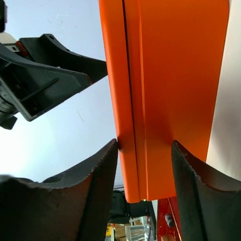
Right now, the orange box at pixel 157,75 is 5.4 cm from the gripper tips.
